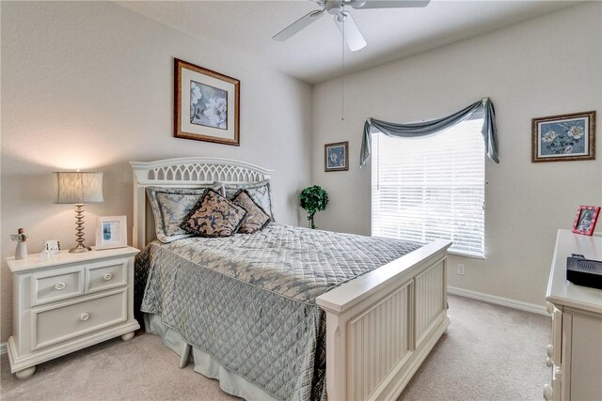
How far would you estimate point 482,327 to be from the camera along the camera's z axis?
8.25 feet

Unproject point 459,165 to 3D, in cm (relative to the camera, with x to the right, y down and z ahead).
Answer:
(180, -40, 327)

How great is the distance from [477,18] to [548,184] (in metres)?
1.75

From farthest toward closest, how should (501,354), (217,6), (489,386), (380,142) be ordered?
(380,142)
(217,6)
(501,354)
(489,386)

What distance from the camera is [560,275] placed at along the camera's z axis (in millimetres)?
1064

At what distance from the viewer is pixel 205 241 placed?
2.35 m

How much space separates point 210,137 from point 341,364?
2835 millimetres

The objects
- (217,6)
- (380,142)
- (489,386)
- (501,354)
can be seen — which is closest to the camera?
(489,386)

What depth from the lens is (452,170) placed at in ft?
10.9

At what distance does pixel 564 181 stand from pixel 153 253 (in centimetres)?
375

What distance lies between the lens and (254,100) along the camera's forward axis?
381cm

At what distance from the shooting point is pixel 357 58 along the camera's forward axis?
3.66 metres

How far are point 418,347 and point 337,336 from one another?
1.07m

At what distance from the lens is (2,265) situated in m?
2.12

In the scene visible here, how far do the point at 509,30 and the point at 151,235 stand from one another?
4.07 metres

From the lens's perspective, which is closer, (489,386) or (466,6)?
(489,386)

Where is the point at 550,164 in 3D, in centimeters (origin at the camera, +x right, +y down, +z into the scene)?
(237, -34, 273)

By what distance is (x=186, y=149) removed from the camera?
10.3ft

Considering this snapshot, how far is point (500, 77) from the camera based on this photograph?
117 inches

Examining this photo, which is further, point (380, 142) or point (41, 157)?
point (380, 142)

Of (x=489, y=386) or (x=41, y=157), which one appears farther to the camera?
(x=41, y=157)

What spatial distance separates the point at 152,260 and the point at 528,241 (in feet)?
11.6

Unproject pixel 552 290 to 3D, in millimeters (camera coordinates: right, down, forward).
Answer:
(798, 287, 913)
